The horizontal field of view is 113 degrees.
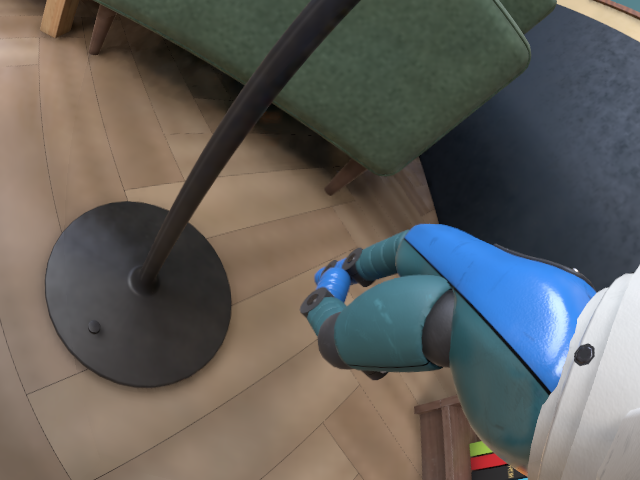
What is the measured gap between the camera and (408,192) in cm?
120.5

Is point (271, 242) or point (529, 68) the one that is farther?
point (529, 68)

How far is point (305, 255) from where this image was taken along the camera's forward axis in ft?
2.151

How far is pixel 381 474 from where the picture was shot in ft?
1.572

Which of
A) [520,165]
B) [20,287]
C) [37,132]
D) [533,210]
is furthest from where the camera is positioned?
[520,165]

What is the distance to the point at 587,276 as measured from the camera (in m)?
0.666

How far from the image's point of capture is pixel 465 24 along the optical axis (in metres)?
0.436

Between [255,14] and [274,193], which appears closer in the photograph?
[255,14]

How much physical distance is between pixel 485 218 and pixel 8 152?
1308 millimetres

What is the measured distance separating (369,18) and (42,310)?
0.644m

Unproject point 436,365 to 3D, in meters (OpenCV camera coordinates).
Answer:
(0.034, 0.037, 0.086)

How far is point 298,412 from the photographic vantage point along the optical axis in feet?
1.504

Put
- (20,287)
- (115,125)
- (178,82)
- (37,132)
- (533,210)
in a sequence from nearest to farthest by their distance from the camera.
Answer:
(20,287), (37,132), (115,125), (178,82), (533,210)

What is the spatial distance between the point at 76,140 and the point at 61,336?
332mm

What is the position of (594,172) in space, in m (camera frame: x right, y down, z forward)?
(0.852, -0.209, 0.742)

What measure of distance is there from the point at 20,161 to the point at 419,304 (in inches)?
22.29

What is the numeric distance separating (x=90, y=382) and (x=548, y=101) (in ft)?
5.063

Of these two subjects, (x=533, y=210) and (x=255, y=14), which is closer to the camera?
(x=255, y=14)

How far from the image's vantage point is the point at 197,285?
0.448m

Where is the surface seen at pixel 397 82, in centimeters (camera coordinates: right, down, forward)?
(14.2, -29.0, 53.9)

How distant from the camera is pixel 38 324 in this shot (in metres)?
0.280

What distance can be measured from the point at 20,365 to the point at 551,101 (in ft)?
5.273

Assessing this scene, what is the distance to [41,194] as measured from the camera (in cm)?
34.9
